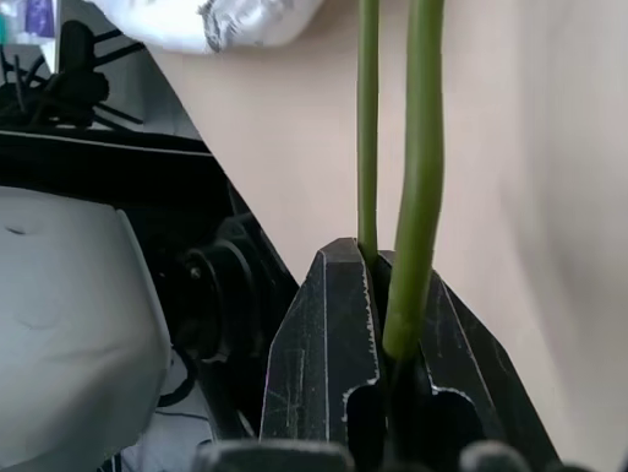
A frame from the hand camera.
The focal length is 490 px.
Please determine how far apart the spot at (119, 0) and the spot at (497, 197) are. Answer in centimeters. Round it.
It's about 28 centimeters.
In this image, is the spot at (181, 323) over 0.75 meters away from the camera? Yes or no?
No
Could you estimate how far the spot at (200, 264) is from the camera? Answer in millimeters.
I'd say 341 millimeters.
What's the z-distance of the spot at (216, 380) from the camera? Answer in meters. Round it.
Roughly 0.35 meters.
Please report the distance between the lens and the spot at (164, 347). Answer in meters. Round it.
0.28 meters from the camera.
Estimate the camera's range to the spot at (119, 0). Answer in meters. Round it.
Approximately 0.30 meters.
